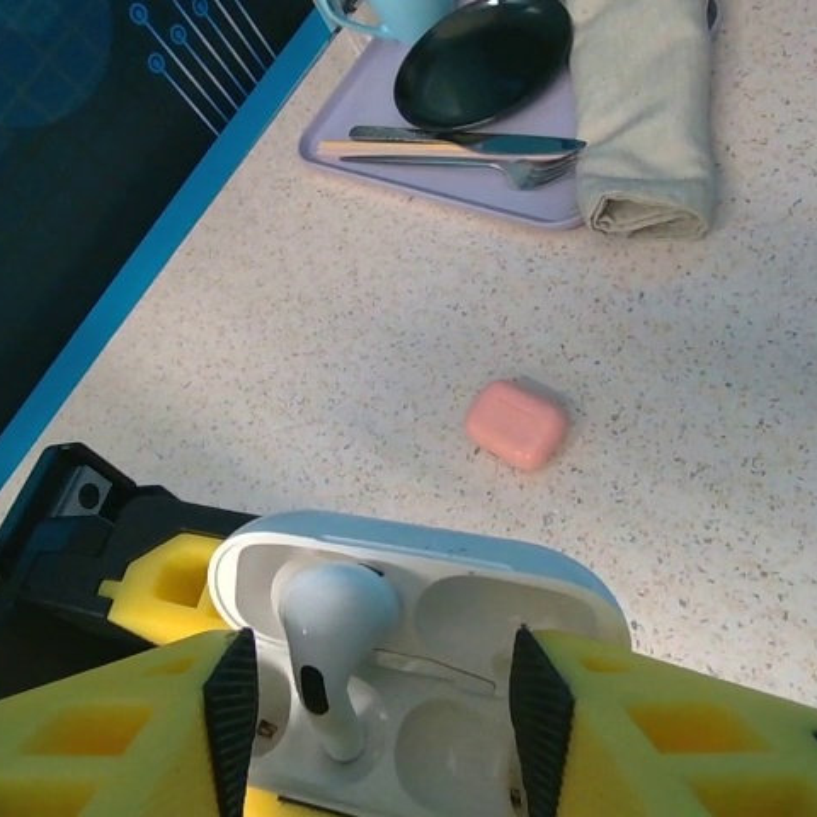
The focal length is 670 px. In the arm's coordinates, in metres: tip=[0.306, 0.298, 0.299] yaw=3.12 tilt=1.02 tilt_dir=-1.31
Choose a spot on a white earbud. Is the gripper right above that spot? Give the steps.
White earbud: at (327, 654)
Going straight down, the gripper lands at: (383, 662)
Error right in the picture ≈ -0.005 m
Error up in the picture ≈ 0.001 m
Picture right, in the arm's axes = (cos(yaw), sin(yaw)) = (cos(3.12), sin(3.12)) = (-1.000, 0.022)
Picture up, in the arm's axes = (-sin(yaw), cos(yaw)) = (-0.022, -1.000)
Move = error right × picture right + error up × picture up = -0.005 × (-1.000, 0.022) + 0.001 × (-0.022, -1.000) = (0.005, -0.001) m
Target = tip + move = (0.306, 0.298) + (0.005, -0.001) = (0.311, 0.297) m
Length of the move = √(0.005² + (-0.001)²) = 0.005 m
Lined up (within 0.02 m)? 0.005 < 0.02, so yes
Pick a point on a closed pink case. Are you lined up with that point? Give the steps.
Closed pink case: at (518, 426)
Going straight down, the gripper lands at: (383, 662)
Error right in the picture ≈ -0.031 m (as if seen from straight overhead; perspective puts the point's pixel right of the landing spot)
Error up in the picture ≈ 0.169 m
Picture right, in the arm's axes = (cos(yaw), sin(yaw)) = (cos(3.12), sin(3.12)) = (-1.000, 0.022)
Picture up, in the arm's axes = (-sin(yaw), cos(yaw)) = (-0.022, -1.000)
Move = error right × picture right + error up × picture up = -0.031 × (-1.000, 0.022) + 0.169 × (-0.022, -1.000) = (0.027, -0.170) m
Target = tip + move = (0.306, 0.298) + (0.027, -0.170) = (0.333, 0.128) m
Length of the move = √(0.027² + (-0.170)²) = 0.172 m
Lined up (within 0.02 m)? 0.172 ≥ 0.02, so no
